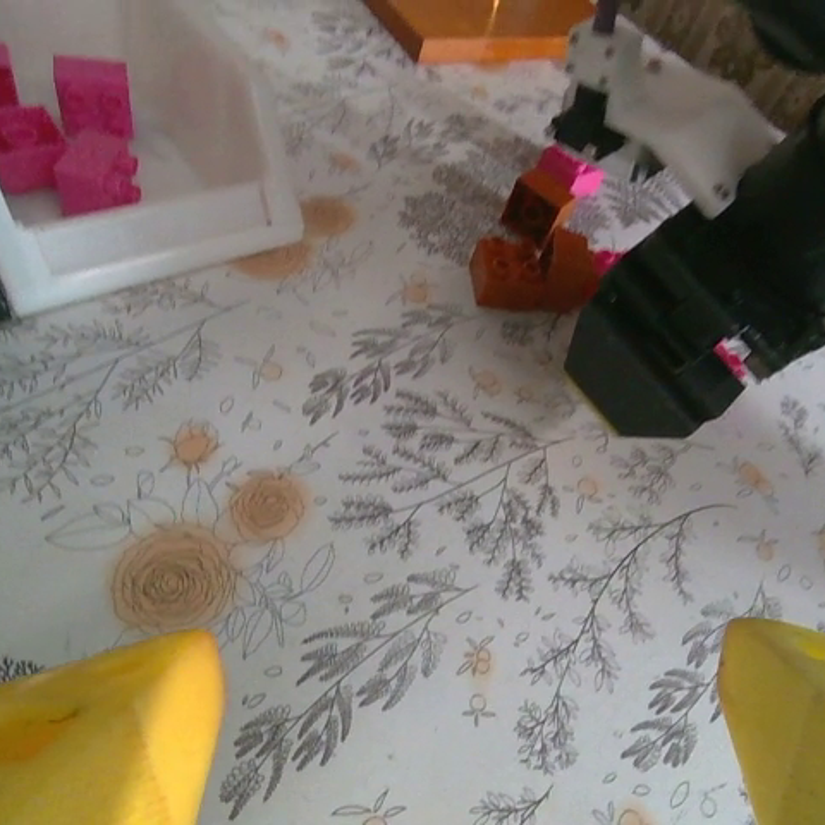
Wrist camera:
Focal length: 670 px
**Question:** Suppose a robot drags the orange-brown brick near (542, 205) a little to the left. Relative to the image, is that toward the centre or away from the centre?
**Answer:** Toward the centre.

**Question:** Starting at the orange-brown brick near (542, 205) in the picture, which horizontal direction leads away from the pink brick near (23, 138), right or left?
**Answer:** Right.

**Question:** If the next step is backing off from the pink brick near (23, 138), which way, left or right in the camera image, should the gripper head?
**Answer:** Right.

